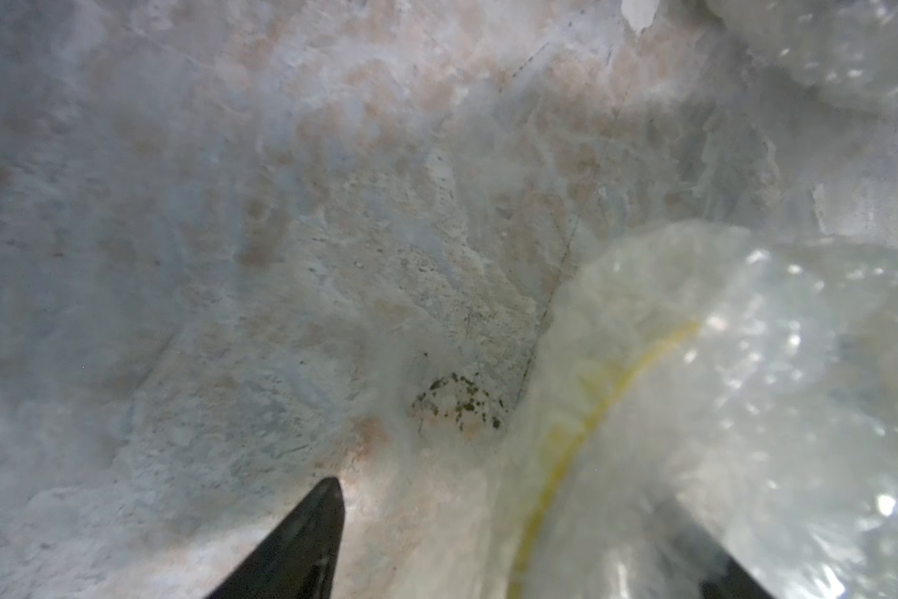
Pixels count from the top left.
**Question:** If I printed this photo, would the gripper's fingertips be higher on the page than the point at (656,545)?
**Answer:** Yes

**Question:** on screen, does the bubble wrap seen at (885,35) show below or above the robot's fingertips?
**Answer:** Above

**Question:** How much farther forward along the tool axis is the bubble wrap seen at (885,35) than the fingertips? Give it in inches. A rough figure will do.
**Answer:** Around 1 in

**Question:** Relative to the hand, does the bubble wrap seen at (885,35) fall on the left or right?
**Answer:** Right

